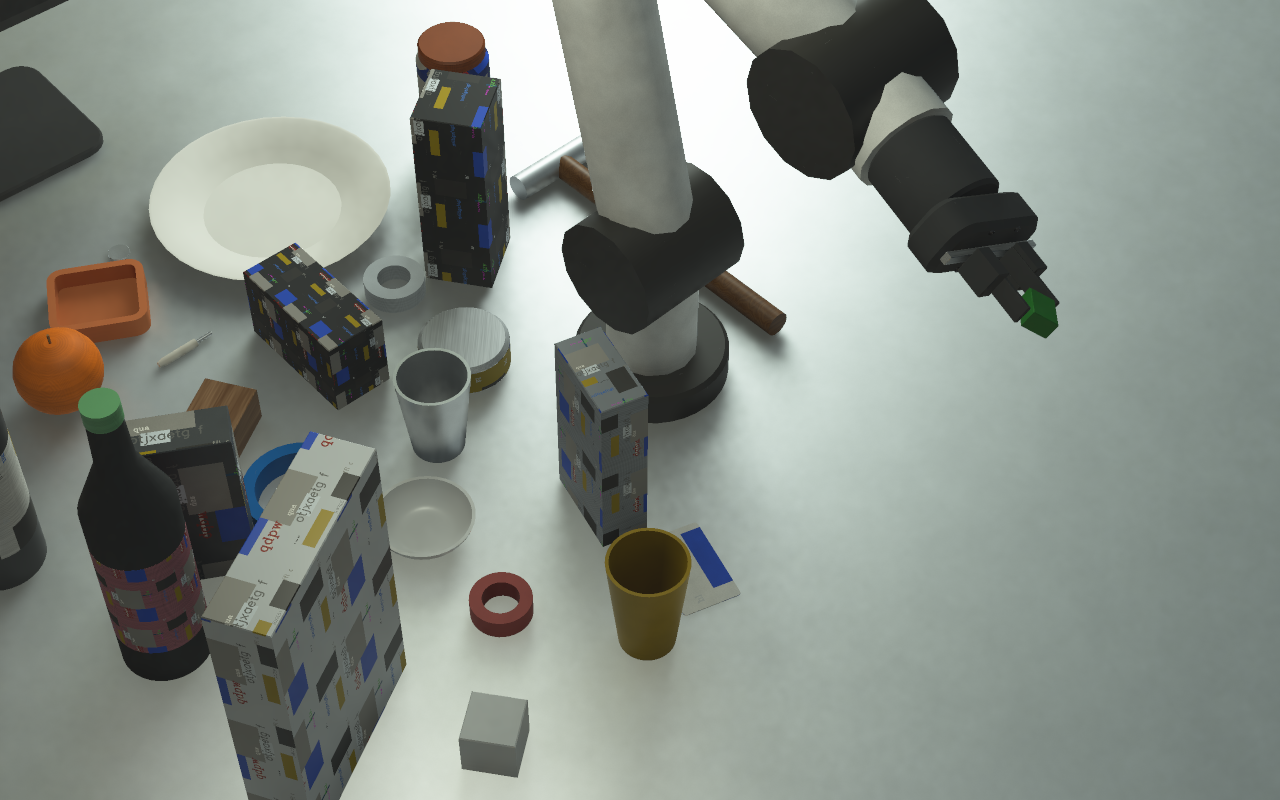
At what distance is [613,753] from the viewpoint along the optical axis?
1.666 m

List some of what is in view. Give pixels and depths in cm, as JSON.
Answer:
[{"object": "box", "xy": [602, 434], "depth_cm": 169.1}, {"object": "plate", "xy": [268, 195], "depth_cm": 209.0}]

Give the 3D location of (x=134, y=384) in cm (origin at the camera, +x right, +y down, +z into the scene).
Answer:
(-46.6, -1.4, 192.6)

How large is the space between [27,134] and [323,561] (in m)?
0.877

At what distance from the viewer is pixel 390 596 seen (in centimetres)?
163.3

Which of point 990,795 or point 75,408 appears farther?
point 75,408

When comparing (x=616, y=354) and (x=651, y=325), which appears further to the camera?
(x=651, y=325)

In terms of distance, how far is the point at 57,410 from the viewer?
1.869m

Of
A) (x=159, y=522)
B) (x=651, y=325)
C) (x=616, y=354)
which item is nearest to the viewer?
(x=159, y=522)

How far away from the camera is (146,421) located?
167.1 cm

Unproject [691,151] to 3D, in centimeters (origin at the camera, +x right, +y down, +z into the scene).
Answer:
(5.3, -25.5, 214.2)

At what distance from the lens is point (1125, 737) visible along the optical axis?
1.678 m

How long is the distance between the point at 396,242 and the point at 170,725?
1.885ft

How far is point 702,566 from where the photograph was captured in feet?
5.868

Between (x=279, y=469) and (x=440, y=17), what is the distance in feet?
2.158

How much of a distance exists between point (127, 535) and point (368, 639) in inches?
7.80

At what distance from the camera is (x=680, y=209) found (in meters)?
1.769

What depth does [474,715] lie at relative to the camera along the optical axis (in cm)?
163.5
